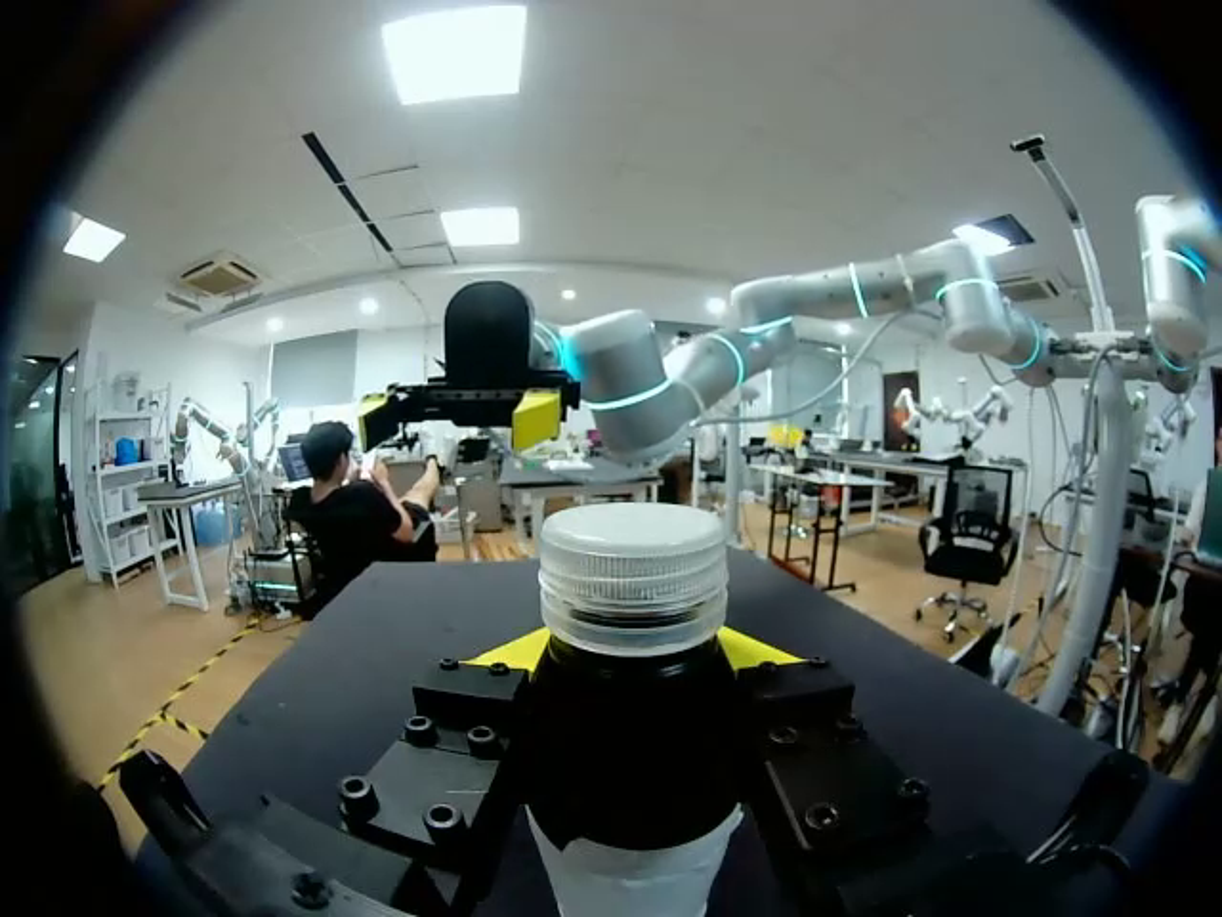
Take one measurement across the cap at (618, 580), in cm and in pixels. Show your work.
Actual size ~ 4.3 cm
Endpoints: (539, 580), (728, 580)
Apparent size = 728 - 539 = 189 px
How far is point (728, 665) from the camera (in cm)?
8.6
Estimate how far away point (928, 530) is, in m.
1.842
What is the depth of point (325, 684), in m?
0.271
